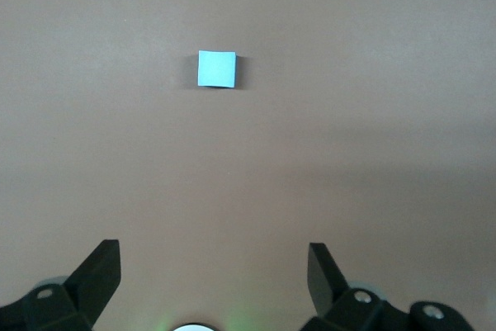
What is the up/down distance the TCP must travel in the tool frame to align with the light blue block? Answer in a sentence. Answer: In end-effector coordinates, the vertical delta from the gripper's pointing axis to the light blue block is 15.4 cm up.
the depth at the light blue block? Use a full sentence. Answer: The distance from the camera to the light blue block comes out to 54.4 cm.
